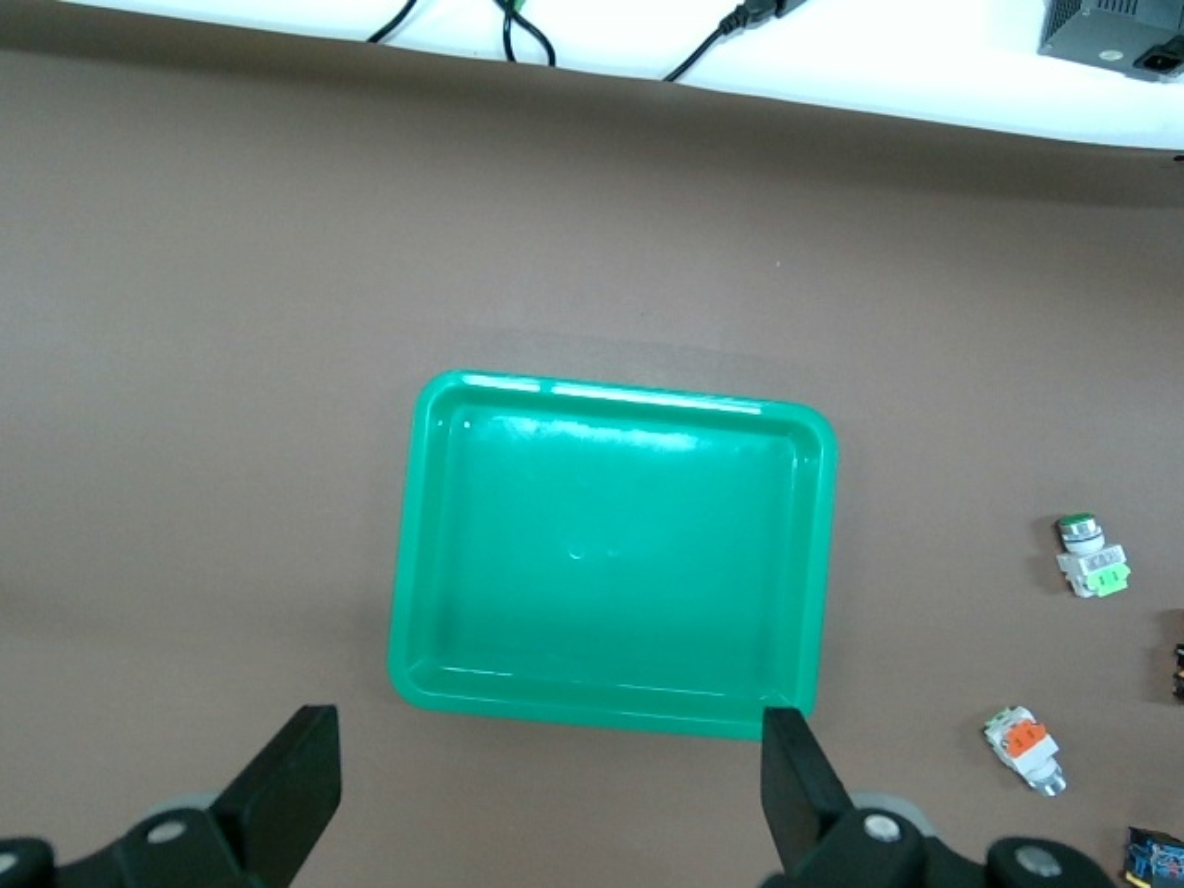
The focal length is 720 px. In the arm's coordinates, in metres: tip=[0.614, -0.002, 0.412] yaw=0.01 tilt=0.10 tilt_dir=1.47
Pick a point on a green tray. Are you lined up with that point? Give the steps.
Green tray: pixel (615, 546)
Spot straight below the gripper: (581, 535)
Gap right in the image ≈ 0.028 m
Gap up in the image ≈ -0.010 m
Image right, in the arm's axes = (cos(yaw), sin(yaw)) = (cos(0.01), sin(0.01)) = (1.000, 0.010)
Image up, in the arm's axes = (-sin(yaw), cos(yaw)) = (-0.010, 1.000)
Move = gap right × image right + gap up × image up = 0.028 × (1.000, 0.010) + (-0.010) × (-0.010, 1.000) = (0.028, -0.010) m
New position = tip + move = (0.614, -0.002) + (0.028, -0.010) = (0.642, -0.012) m
Distance to move = √(0.028² + (-0.010)²) = 0.030 m
Lined up (within 0.02 m)? 0.030 ≥ 0.02, so no
